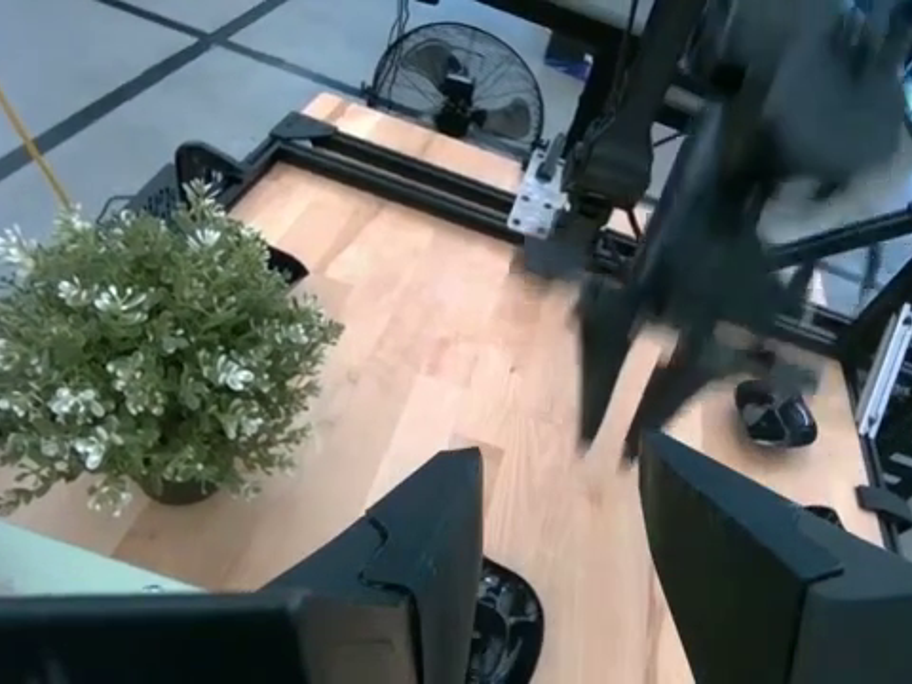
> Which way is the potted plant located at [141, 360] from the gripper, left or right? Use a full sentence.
In this image, the potted plant located at [141, 360] sits on the gripper's left.
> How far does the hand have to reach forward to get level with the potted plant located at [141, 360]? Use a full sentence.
Measured along the approach axis, the fingertips are short of the potted plant located at [141, 360] by 16.7 centimeters.
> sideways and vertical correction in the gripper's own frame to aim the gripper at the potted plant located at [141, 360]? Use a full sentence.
Aligning the claw with the potted plant located at [141, 360] in the end effector's frame takes 17.6 centimeters left and 4.6 centimeters down.
